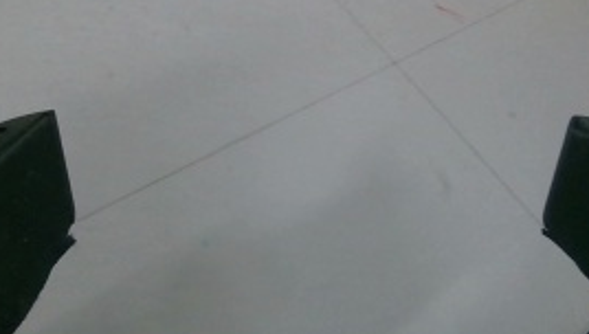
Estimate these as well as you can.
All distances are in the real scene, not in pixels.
Estimate the distance that separates pixel (49, 302) and pixel (157, 80). Roughly is fine.
=> About 8 cm
What distance separates pixel (532, 198) from the camera? Roughly is fine.
=> About 16 cm
Along the viewing direction, how far away is pixel (49, 302)? Roughly is fine.
=> About 12 cm
Does pixel (456, 238) lie beyond 9 cm of the camera? Return a boolean.
=> True
